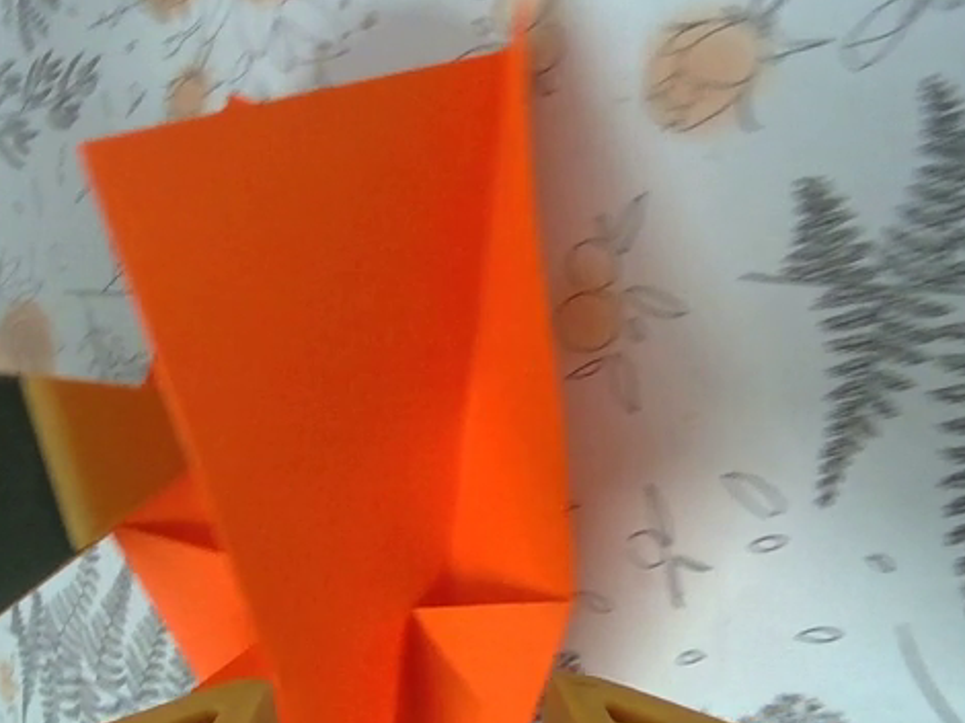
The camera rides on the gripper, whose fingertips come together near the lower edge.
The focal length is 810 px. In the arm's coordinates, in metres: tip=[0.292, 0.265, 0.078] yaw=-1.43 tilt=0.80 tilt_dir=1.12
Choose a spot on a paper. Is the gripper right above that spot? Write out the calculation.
Paper: at (360, 547)
Spot straight below the gripper: (648, 603)
Offset right in the image: about -0.045 m
Offset up in the image: about 0.008 m
Image right, in the arm's axes = (cos(yaw), sin(yaw)) = (cos(-1.43), sin(-1.43)) = (0.140, -0.990)
Image up, in the arm's axes = (-sin(yaw), cos(yaw)) = (0.990, 0.140)
Move = offset right * image right + offset up * image up = -0.045 * (0.140, -0.990) + 0.008 * (0.990, 0.140) = (0.002, 0.046) m
Target = tip + move = (0.292, 0.265) + (0.002, 0.046) = (0.294, 0.311) m
Length of the move = sqrt(0.002^2 + 0.046^2) = 0.046 m
Lined up (within 0.02 m)? 0.046 >= 0.02, so no
